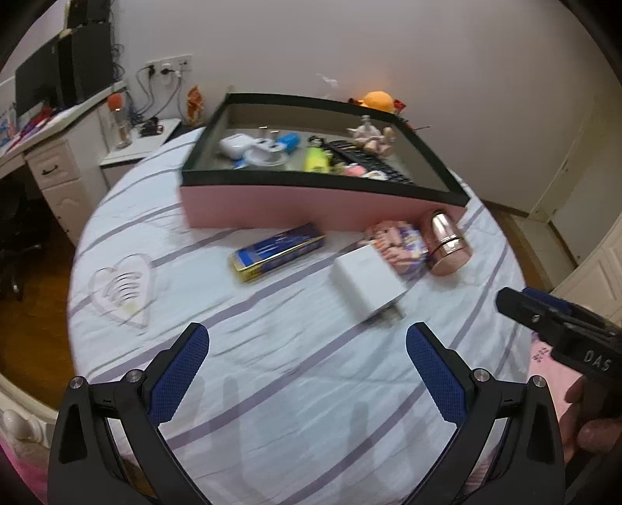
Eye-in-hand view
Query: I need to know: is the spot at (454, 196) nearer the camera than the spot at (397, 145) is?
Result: Yes
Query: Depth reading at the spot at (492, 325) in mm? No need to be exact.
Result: Roughly 177 millimetres
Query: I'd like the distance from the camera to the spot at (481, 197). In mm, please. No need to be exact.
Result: Roughly 1691 millimetres
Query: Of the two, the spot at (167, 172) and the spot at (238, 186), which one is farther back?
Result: The spot at (167, 172)
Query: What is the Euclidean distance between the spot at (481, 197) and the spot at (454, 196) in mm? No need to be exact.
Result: Roughly 2126 millimetres
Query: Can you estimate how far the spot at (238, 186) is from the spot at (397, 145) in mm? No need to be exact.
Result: Roughly 292 millimetres
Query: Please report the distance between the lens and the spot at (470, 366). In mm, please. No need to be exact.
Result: Roughly 150 millimetres
